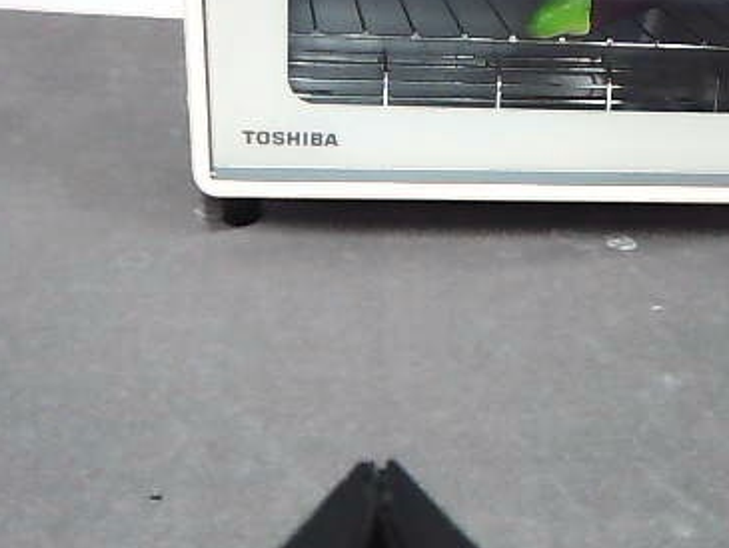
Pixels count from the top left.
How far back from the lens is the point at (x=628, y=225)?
~18.1 inches.
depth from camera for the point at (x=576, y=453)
~12.3 inches.
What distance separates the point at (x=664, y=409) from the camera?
~13.2 inches.
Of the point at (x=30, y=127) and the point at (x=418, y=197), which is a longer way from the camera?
The point at (x=30, y=127).
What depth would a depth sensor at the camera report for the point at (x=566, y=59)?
~15.6 inches.
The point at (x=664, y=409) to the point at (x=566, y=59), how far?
~6.2 inches.
